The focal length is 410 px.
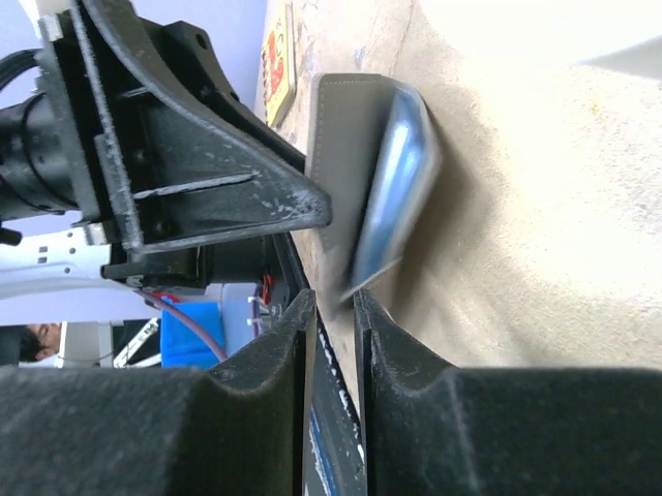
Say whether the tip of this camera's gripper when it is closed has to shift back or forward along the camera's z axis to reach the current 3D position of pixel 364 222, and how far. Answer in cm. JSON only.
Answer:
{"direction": "forward", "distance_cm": 3.0}

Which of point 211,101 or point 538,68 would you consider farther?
point 211,101

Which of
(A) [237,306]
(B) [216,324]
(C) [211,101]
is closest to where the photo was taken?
(C) [211,101]

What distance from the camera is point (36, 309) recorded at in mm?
858

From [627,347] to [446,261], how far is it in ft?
0.258

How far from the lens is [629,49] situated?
10.3 cm

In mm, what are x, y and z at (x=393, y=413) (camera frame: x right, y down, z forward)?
(9, 25, 63)

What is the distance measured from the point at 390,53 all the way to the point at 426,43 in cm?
3.6

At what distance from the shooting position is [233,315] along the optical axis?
72.8 centimetres

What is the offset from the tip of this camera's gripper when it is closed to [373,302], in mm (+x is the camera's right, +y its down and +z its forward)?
(13, 0, -21)

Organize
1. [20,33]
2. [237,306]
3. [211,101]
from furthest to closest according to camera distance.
[237,306] → [20,33] → [211,101]

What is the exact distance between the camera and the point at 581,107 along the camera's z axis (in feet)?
0.377

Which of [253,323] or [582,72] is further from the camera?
[253,323]

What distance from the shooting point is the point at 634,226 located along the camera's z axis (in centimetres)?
10.2

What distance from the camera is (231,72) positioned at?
0.580 meters

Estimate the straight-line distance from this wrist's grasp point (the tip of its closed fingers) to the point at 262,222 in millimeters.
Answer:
44

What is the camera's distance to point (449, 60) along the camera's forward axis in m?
0.171

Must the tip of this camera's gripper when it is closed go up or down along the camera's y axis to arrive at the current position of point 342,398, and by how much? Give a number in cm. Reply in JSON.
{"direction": "down", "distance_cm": 8.1}

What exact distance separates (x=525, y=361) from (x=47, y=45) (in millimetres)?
207

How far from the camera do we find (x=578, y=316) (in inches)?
4.55

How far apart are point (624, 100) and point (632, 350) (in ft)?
0.212

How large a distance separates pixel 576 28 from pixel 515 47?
0.077 ft

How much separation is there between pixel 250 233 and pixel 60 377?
0.133 meters

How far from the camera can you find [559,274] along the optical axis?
12.2cm

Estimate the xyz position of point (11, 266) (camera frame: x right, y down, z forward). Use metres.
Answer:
(-0.296, 0.011, 0.364)

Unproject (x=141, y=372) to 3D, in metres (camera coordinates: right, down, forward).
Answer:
(-0.017, 0.010, 0.035)

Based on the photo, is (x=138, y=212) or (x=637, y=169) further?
(x=138, y=212)
